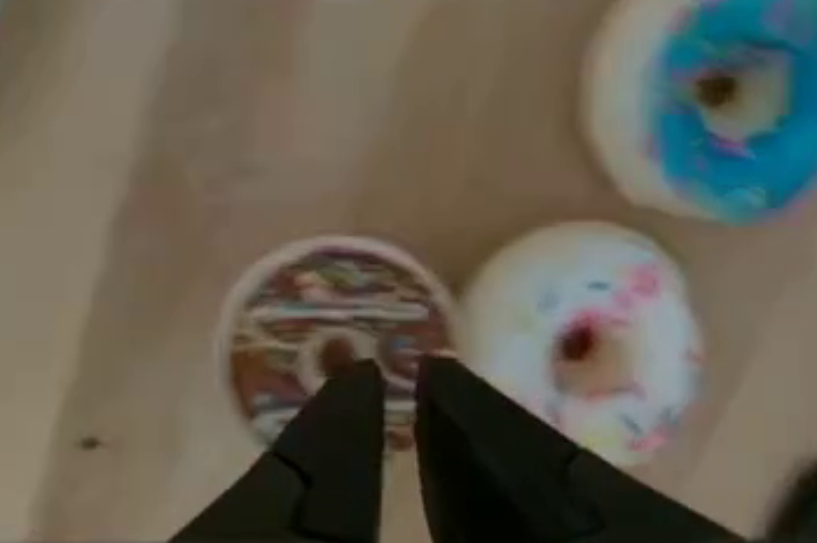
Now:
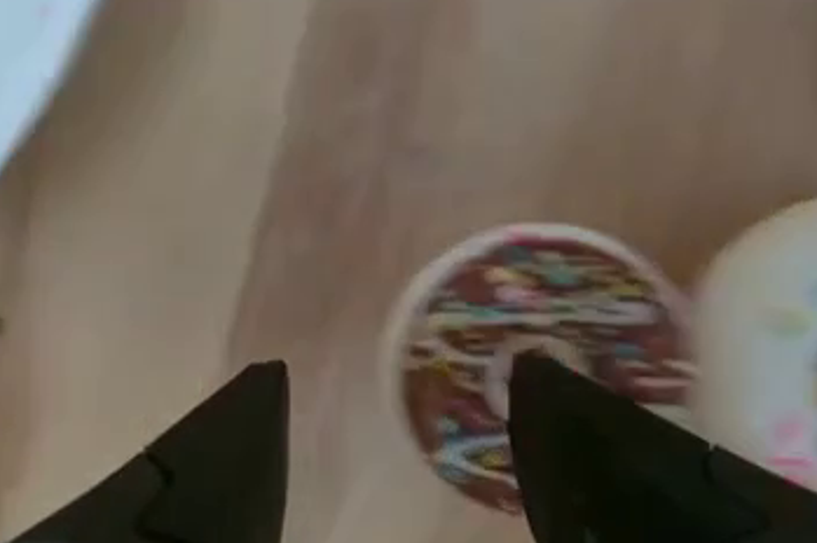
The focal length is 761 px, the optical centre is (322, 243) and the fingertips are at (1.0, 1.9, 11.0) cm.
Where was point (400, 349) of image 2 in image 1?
[227, 336]
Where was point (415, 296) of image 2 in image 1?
[242, 293]
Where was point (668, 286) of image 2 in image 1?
[442, 290]
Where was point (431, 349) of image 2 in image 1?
[250, 337]
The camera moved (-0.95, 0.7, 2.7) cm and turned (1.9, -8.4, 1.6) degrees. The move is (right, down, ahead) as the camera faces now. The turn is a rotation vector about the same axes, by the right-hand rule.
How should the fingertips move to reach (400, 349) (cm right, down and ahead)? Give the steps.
Match in image 1: (227, 336)
Lens distortion: small
Corrected for the turn = (227, 336) rotated by (-1.9, 8.4, -1.6) degrees = (342, 362)
Shift in x = 342 - 400 = -58 px
Pixels from centre = 342 - 322 = 20 px
Depth = (focal length * move right - pixels from centre * move ahead) / shift = (761 * (-0.95) - 20 * 2.7) / (-58) = (-722.95 - 54) / (-58) = -776.95 / (-58) = 13.4 cm
Right of the camera = (x - centre x) * depth / focal length = (400 - 322) * 13.4 / 761 = 1.4 cm
Down from the camera = (y - centre y) * depth / focal length = (349 - 243) * 13.4 / 761 = 1.9 cm
From the fingertips = (right, down, depth) - fingertips = (1.4, 1.9, 13.4) - (1.0, 1.9, 11.0) = (0.4, 0.0, 2.4) cm
Would the fingertips close on that exact spot? no
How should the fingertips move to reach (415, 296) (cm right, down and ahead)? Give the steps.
Match in image 1: (242, 293)
Lens distortion: small
Corrected for the turn = (242, 293) rotated by (-1.9, 8.4, -1.6) degrees = (356, 319)
Shift in x = 356 - 415 = -59 px
Pixels from centre = 356 - 322 = 34 px
Depth = (focal length * move right - pixels from centre * move ahead) / shift = (761 * (-0.95) - 34 * 2.7) / (-59) = (-722.95 - 91.8) / (-59) = -814.75 / (-59) = 13.8 cm
Right of the camera = (x - centre x) * depth / focal length = (415 - 322) * 13.8 / 761 = 1.7 cm
Down from the camera = (y - centre y) * depth / focal length = (296 - 243) * 13.8 / 761 = 1.0 cm
From the fingertips = (right, down, depth) - fingertips = (1.7, 1.0, 13.8) - (1.0, 1.9, 11.0) = (0.7, -0.9, 2.8) cm
Would the fingertips close on that exact spot? no
